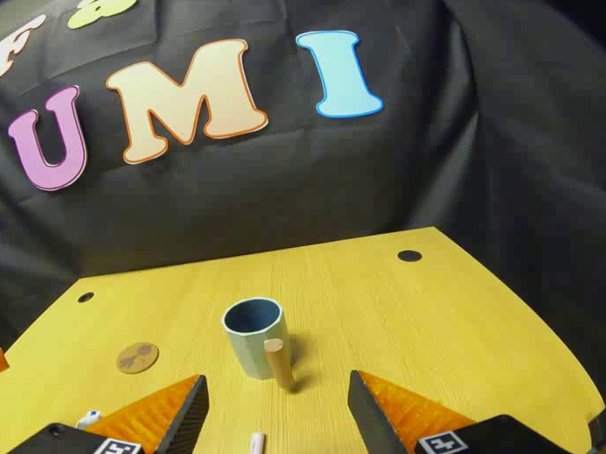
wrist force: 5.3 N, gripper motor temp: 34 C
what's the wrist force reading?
5.3 N

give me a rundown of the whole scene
A yellow table stands in front of a black sheet with big colourful letters on it, including U, M and I. On the table are a grey-blue cup with a tan handle, a round brown disc and a couple of small pale items near the front edge of the view. Two orange and black gripper fingers reach in from the bottom.

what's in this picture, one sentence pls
A gripper with orange and black fingers faces a yellow table holding a cup and a few small items, with a black backdrop and colourful letters behind.

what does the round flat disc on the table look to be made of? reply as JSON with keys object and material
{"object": "round flat disc", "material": "wood or cork"}

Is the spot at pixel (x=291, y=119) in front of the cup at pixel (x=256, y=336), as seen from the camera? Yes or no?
no

